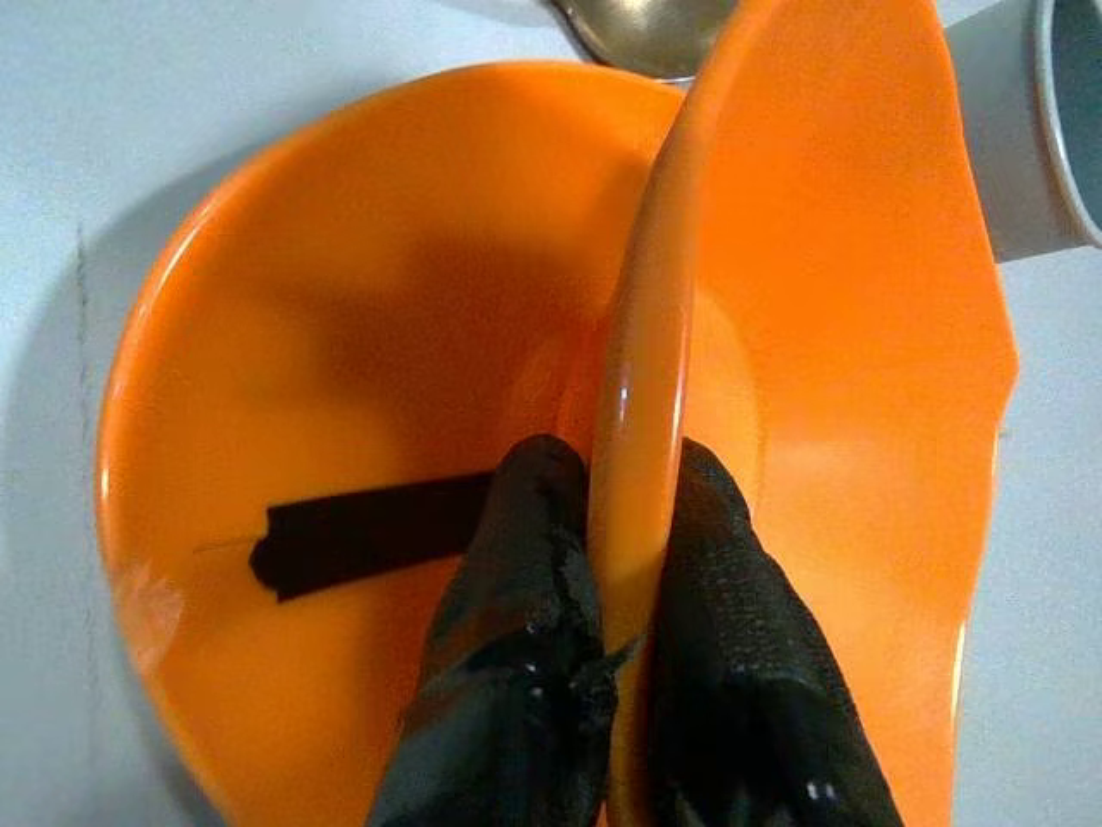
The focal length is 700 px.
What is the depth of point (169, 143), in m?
0.122
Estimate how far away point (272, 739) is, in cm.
11.1
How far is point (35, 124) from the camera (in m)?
0.113
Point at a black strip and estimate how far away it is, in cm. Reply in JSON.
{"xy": [353, 533], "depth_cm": 12.9}
